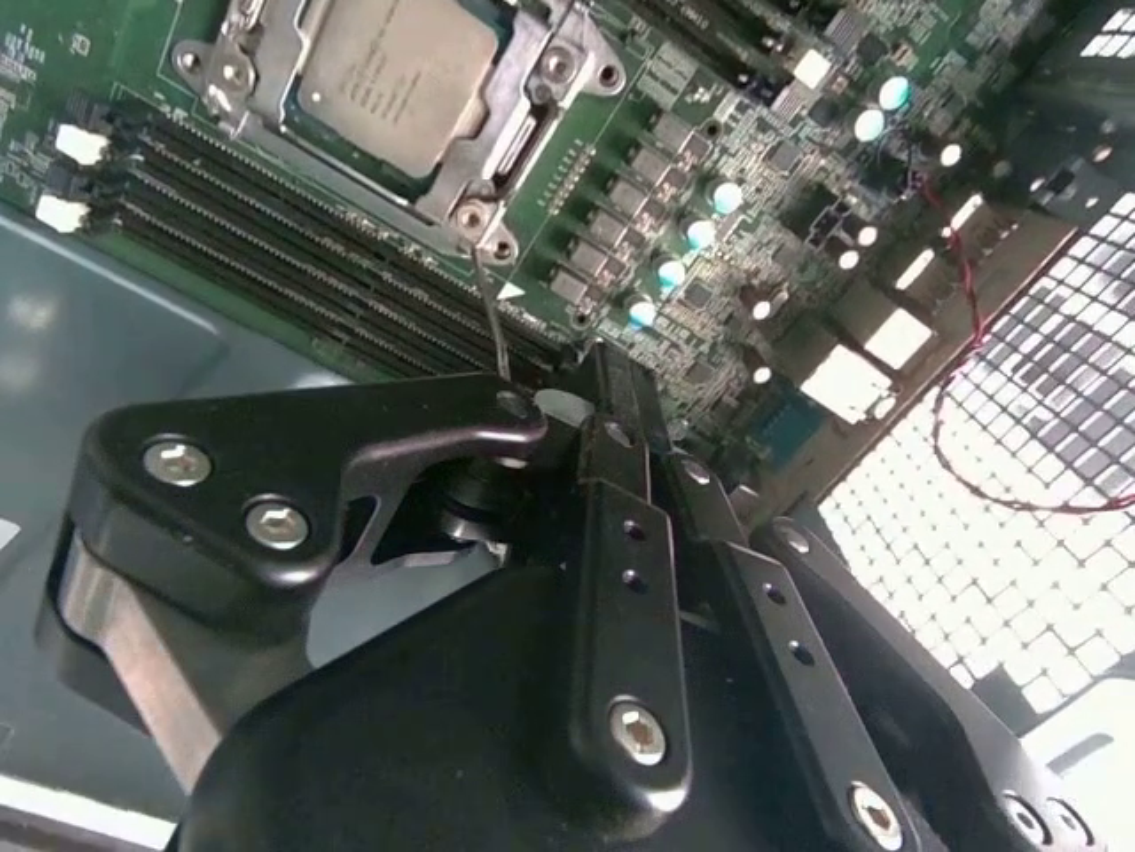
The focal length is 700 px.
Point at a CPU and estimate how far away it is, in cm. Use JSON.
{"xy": [401, 63], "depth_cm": 17.9}
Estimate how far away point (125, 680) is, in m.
0.070
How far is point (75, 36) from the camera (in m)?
0.181
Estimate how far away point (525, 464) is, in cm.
11.1
